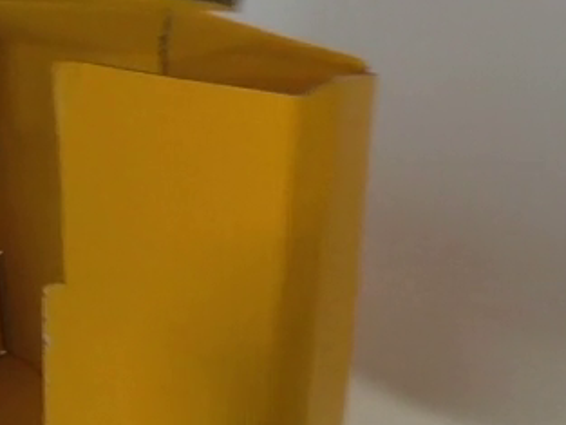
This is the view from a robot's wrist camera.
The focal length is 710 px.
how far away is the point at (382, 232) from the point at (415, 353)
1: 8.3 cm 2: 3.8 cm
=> 2
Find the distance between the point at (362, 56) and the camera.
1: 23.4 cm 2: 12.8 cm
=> 1
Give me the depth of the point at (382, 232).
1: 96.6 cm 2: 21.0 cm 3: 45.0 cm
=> 2
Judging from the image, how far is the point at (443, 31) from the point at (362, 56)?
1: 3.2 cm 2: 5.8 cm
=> 1
